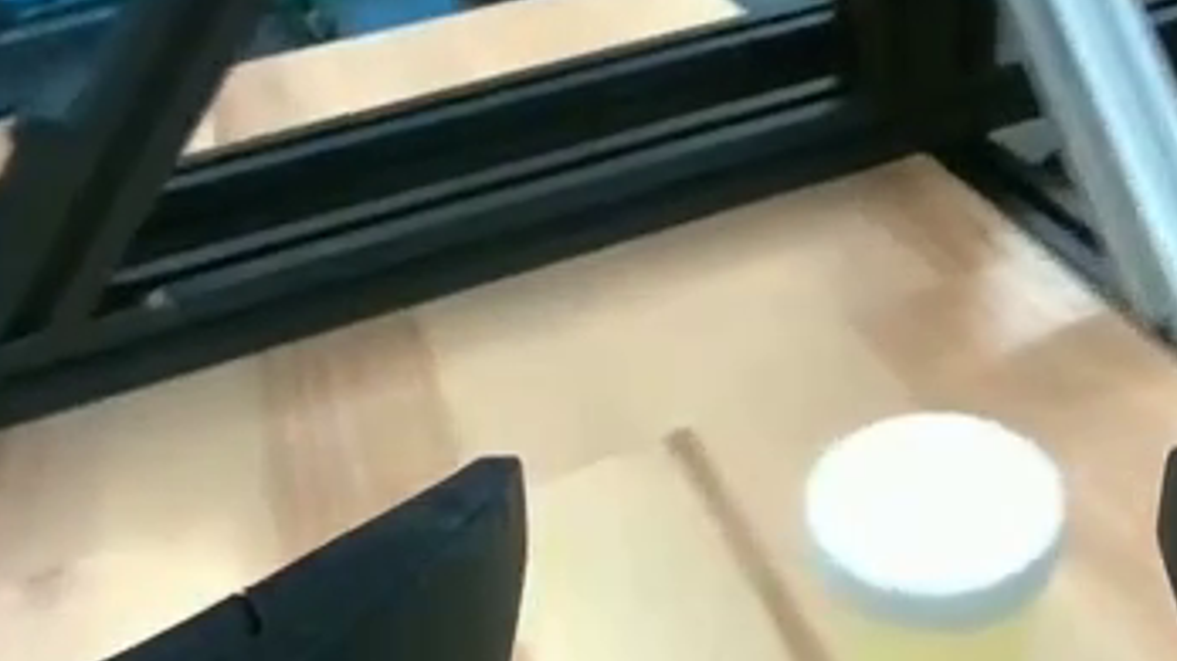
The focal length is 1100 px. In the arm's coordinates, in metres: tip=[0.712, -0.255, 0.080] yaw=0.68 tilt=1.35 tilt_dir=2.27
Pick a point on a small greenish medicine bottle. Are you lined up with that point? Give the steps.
Small greenish medicine bottle: at (934, 625)
Going straight down, the gripper lands at: (844, 541)
Error right in the picture ≈ 0.008 m
Error up in the picture ≈ -0.006 m
Picture right, in the arm's axes = (cos(yaw), sin(yaw)) = (cos(0.68), sin(0.68)) = (0.778, 0.629)
Picture up, in the arm's axes = (-sin(yaw), cos(yaw)) = (-0.629, 0.778)
Move = error right * picture right + error up * picture up = 0.008 * (0.778, 0.629) + (-0.006) * (-0.629, 0.778) = (0.010, 0.000) m
Goal = tip + move = (0.712, -0.255) + (0.010, 0.000) = (0.722, -0.255) m
Length of the move = sqrt(0.010^2 + 0.000^2) = 0.010 m
Lined up (within 0.02 m)? 0.010 < 0.02, so yes
